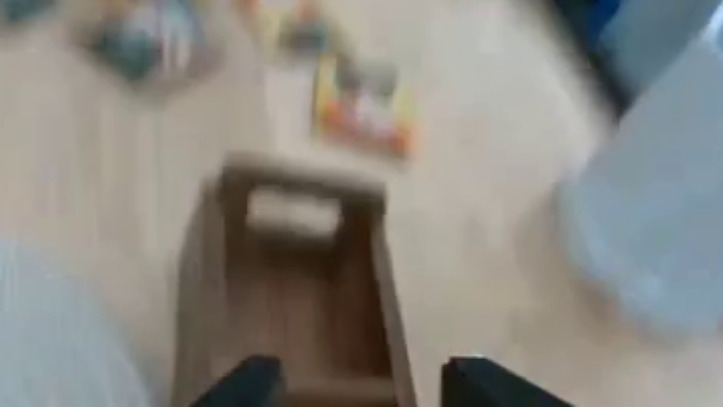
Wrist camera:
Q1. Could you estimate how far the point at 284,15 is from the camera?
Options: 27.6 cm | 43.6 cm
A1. 43.6 cm

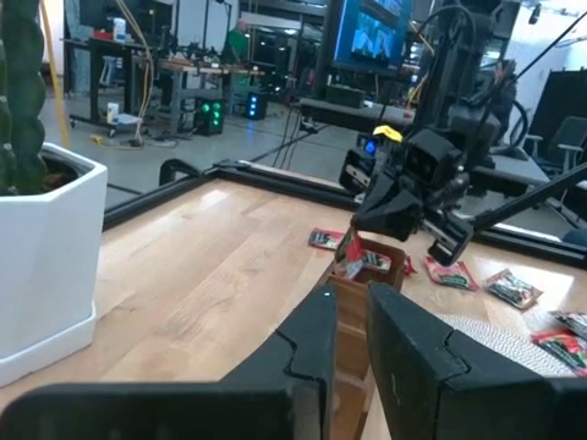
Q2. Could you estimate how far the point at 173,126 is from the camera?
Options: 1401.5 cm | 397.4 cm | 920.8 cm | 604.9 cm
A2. 397.4 cm

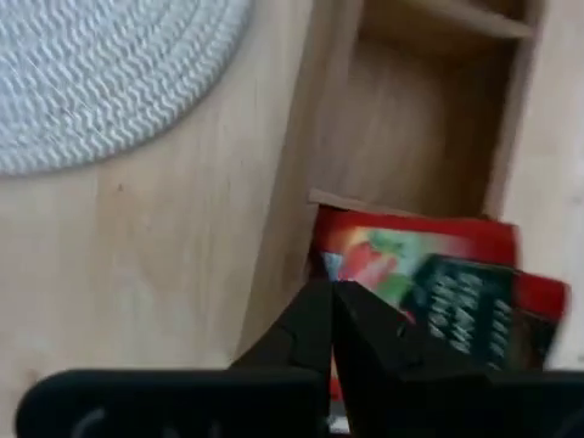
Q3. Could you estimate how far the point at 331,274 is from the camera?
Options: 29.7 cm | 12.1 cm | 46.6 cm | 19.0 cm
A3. 12.1 cm

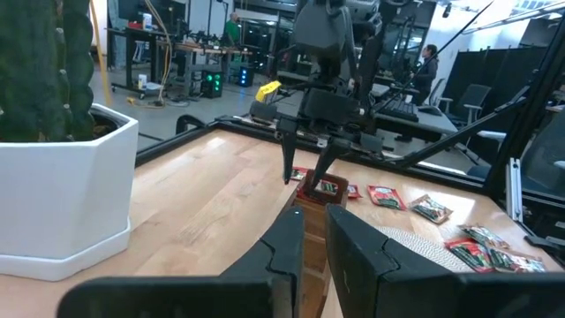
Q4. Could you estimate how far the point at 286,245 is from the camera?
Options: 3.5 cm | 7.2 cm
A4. 7.2 cm

